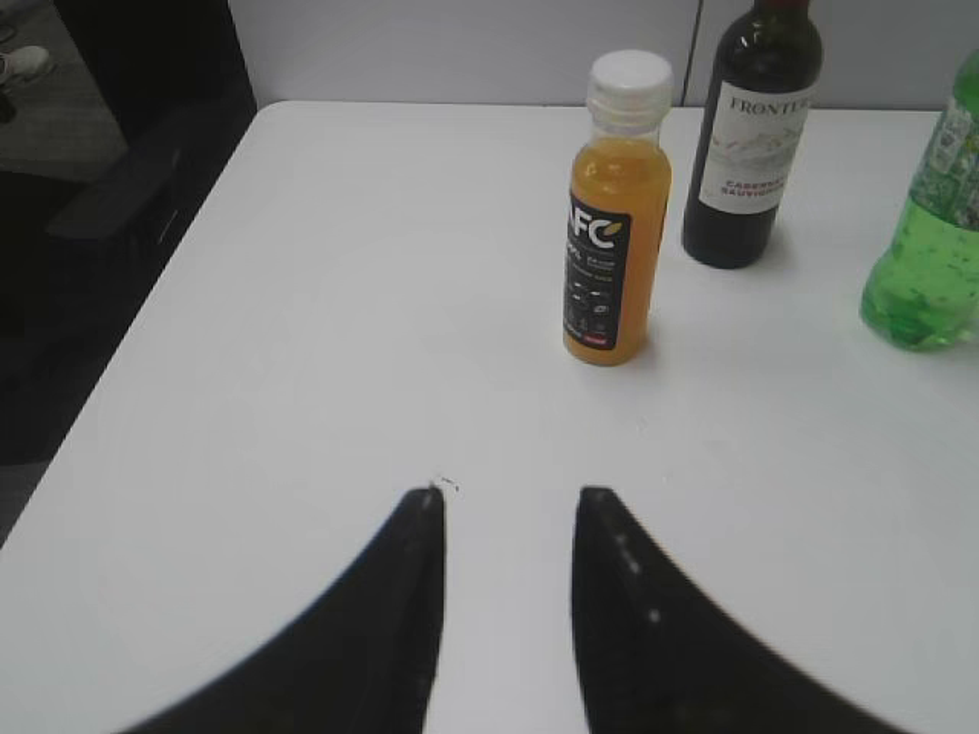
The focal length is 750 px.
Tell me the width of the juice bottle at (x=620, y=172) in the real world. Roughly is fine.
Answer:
To fit around the juice bottle at (x=620, y=172), the fingers should spread 5 centimetres.
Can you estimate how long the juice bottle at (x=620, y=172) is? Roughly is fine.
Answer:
In real life, the juice bottle at (x=620, y=172) is about 18 centimetres long.
